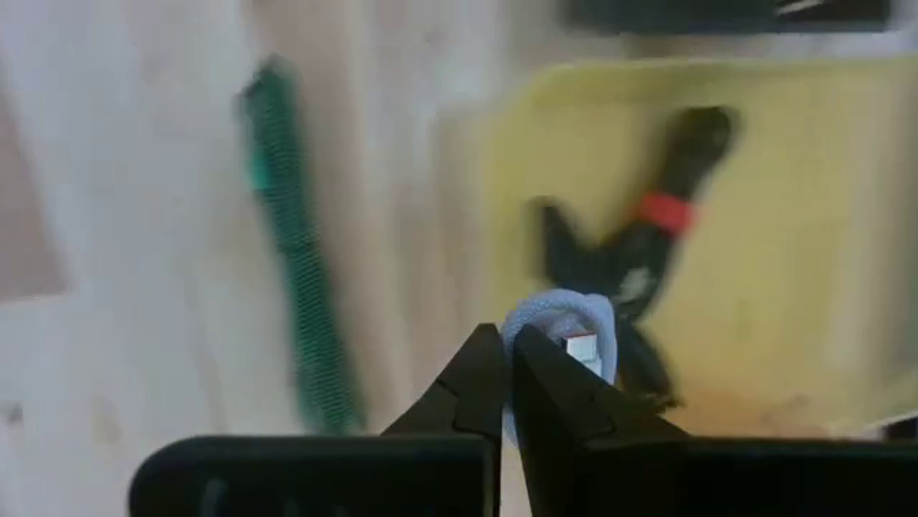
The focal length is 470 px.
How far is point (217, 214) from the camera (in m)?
0.197
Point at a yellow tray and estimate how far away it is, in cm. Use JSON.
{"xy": [776, 320], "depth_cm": 29.6}
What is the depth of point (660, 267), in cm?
23.7
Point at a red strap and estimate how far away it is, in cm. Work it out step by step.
Position in the image: (664, 210)
Opposite edges: (642, 200), (690, 223)
Size in pixels = sqrt((690 - 642)^2 + (223 - 200)^2) = 53 px
Actual size: about 2.5 cm
Depth = focal length * actual size / size in pixels = 470 * 2.5 / 53 = 22.2 cm
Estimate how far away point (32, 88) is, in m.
0.171
